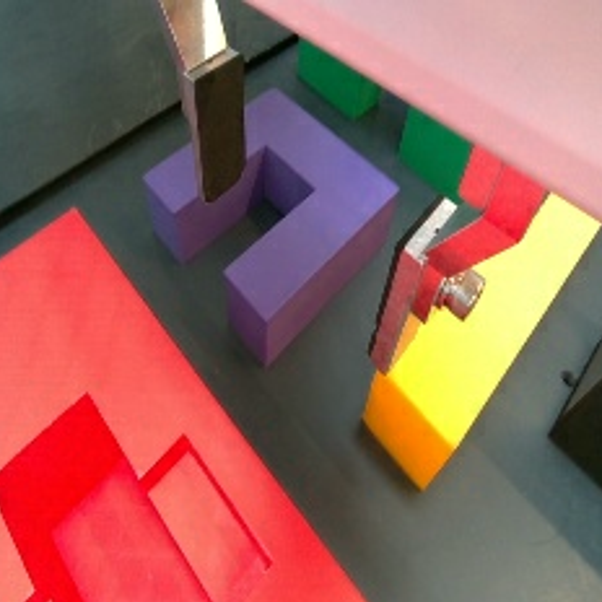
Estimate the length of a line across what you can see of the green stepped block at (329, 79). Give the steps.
True size ≈ 6.4 cm
Edges: (298, 58), (372, 107)
Size in the image = √((372 − 298)² + (107 − 58)²) = 89 px
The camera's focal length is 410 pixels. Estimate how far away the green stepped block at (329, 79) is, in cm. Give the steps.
Distance from the camera = focal length × true size / size in the image = 410 × 6.4 / 89 = 29.5 cm
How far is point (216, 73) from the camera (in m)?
0.153
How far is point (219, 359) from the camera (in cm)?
20.6
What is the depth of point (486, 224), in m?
0.097
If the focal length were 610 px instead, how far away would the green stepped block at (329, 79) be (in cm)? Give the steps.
Distance from the camera = focal length × true size / size in the image = 610 × 6.4 / 89 = 43.9 cm
